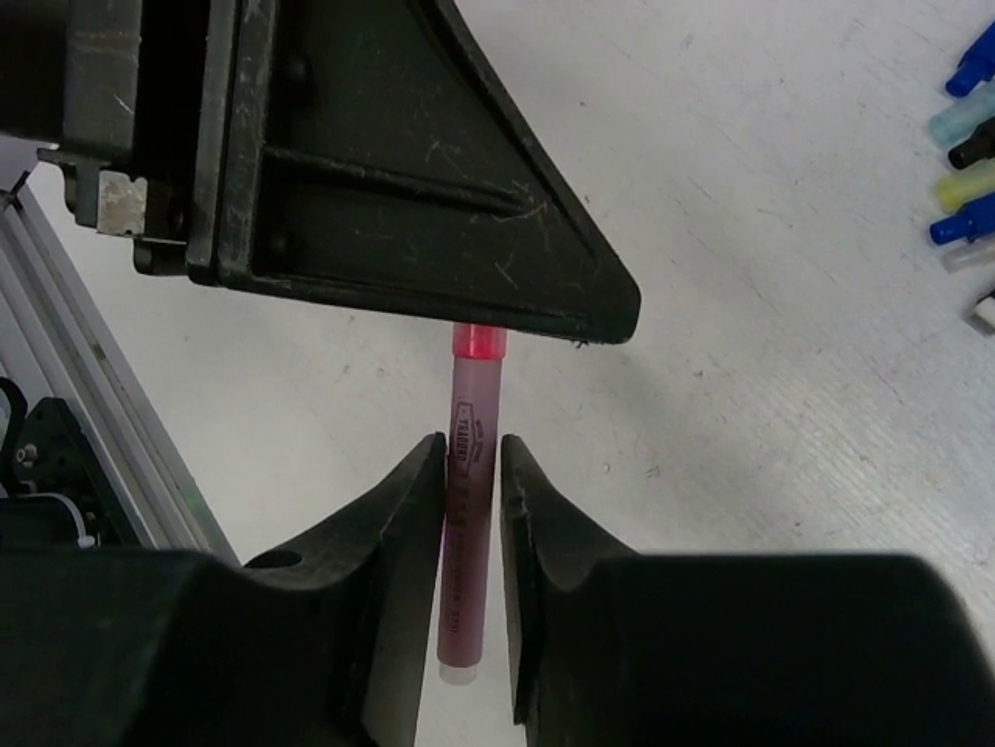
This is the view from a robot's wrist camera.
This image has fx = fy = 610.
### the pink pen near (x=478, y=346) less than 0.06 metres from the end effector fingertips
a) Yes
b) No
a)

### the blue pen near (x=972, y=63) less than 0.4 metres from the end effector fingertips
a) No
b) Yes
b)

